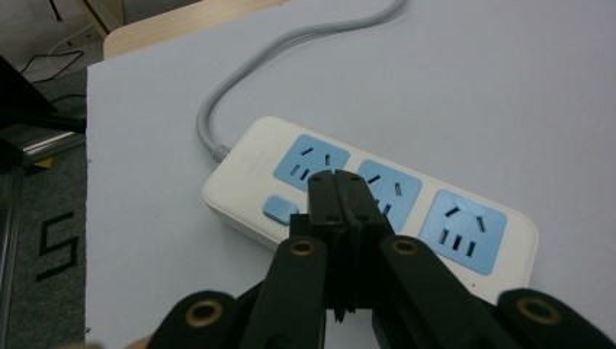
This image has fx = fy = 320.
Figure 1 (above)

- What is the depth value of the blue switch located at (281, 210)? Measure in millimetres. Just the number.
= 165
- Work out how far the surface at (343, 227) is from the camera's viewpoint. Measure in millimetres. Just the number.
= 82
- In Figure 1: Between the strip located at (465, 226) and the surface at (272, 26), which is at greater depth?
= surface at (272, 26)
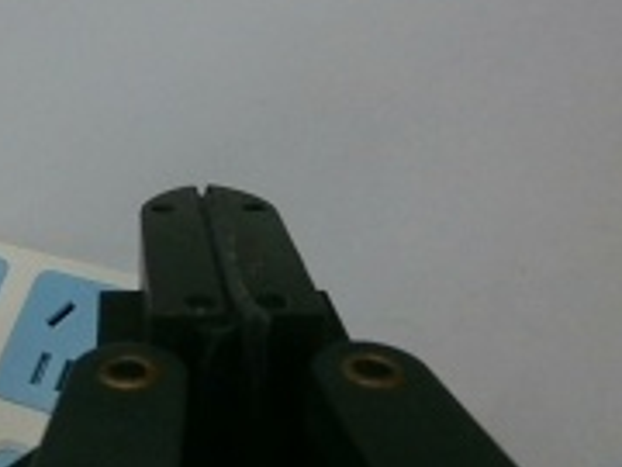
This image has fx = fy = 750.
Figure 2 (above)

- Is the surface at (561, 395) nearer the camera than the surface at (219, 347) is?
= No.
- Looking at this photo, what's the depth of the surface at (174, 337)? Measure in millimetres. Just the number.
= 81
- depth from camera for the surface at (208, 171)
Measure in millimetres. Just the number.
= 235
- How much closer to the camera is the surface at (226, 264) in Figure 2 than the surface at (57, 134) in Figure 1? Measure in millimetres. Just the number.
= 1084
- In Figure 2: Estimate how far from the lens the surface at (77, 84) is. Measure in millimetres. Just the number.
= 252
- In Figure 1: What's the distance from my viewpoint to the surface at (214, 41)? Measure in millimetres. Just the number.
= 300
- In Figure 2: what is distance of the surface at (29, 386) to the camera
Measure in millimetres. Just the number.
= 166
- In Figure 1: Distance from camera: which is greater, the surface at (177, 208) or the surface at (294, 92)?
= surface at (294, 92)
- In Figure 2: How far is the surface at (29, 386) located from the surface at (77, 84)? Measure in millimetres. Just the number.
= 124
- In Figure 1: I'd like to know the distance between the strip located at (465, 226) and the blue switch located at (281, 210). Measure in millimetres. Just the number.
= 91
